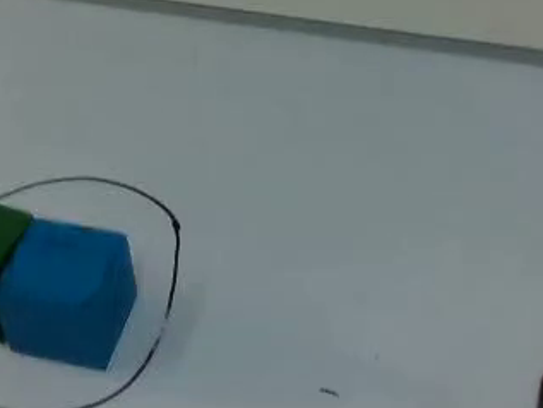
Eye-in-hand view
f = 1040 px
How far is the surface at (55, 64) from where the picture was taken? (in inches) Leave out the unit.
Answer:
26.9
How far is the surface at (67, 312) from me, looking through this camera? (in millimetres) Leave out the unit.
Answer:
478
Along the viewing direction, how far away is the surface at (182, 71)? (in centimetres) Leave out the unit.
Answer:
67.6
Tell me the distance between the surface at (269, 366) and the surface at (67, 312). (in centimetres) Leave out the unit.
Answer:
10.2
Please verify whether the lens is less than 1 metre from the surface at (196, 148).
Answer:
yes
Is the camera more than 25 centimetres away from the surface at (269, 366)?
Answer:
yes
